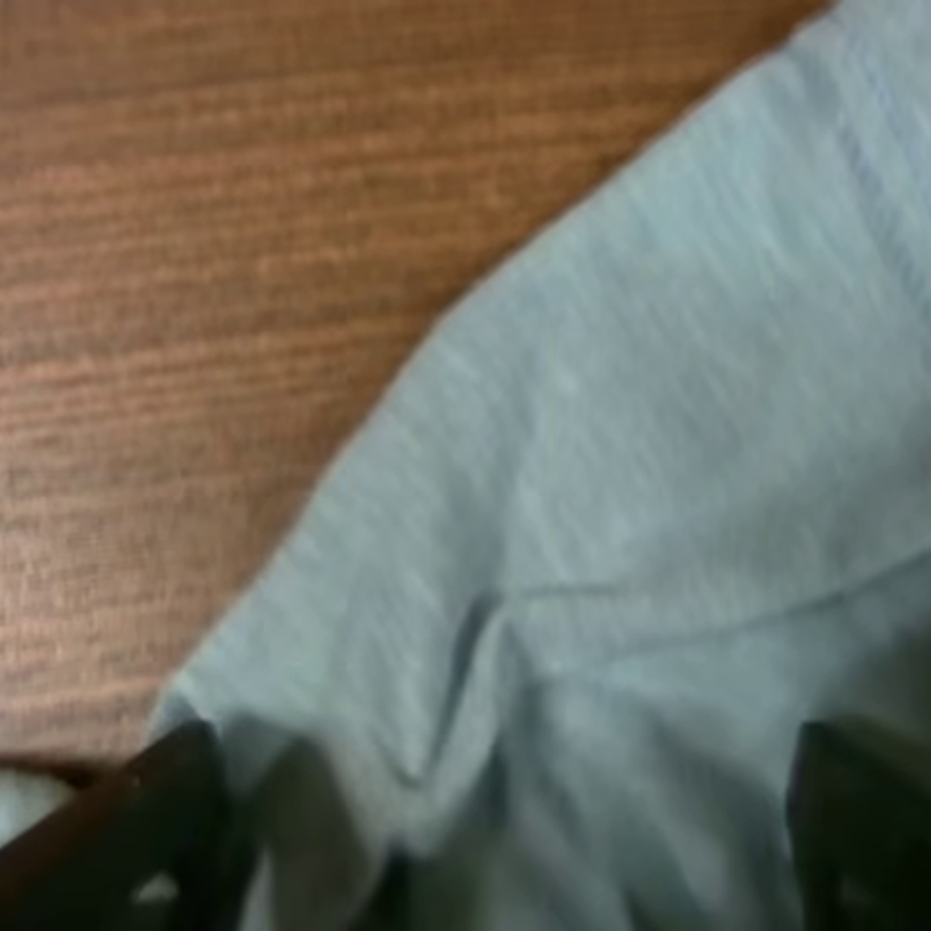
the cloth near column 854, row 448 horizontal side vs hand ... right
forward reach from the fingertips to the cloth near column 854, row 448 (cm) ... 3
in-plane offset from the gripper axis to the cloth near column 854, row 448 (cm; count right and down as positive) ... 5, -3
